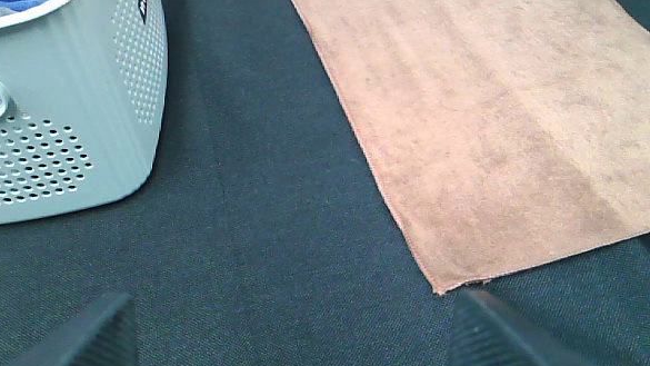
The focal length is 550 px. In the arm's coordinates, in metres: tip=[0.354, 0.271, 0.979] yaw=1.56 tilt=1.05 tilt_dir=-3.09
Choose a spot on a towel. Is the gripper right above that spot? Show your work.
Towel: pixel (482, 99)
Going straight down, the gripper lands: below the image
Offset right in the image ≈ 0.156 m
Offset up in the image ≈ 0.333 m
Image right, in the arm's axes = (cos(yaw), sin(yaw)) = (cos(1.56), sin(1.56)) = (0.011, 1.000)
Image up, in the arm's axes = (-sin(yaw), cos(yaw)) = (-1.000, 0.011)
Move = offset right · image right + offset up · image up = 0.156 · (0.011, 1.000) + 0.333 · (-1.000, 0.011) = (-0.331, 0.160) m
New position = tip + move = (0.354, 0.271) + (-0.331, 0.160) = (0.023, 0.431) m
Length of the move = √((-0.331)² + 0.160²) = 0.368 m
Lined up (within 0.02 m)? 0.368 ≥ 0.02, so no
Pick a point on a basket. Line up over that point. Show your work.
Basket: pixel (50, 111)
Going straight down, the gripper lands: below the image
Offset right in the image ≈ -0.172 m
Offset up in the image ≈ 0.219 m
Image right, in the arm's axes = (cos(yaw), sin(yaw)) = (cos(1.56), sin(1.56)) = (0.011, 1.000)
Image up, in the arm's axes = (-sin(yaw), cos(yaw)) = (-1.000, 0.011)
Move = offset right · image right + offset up · image up = -0.172 · (0.011, 1.000) + 0.219 · (-1.000, 0.011) = (-0.221, -0.170) m
New position = tip + move = (0.354, 0.271) + (-0.221, -0.170) = (0.133, 0.101) m
Length of the move = √((-0.221)² + (-0.170)²) = 0.279 m
Lined up already (within 0.02 m)? 0.279 ≥ 0.02, so no
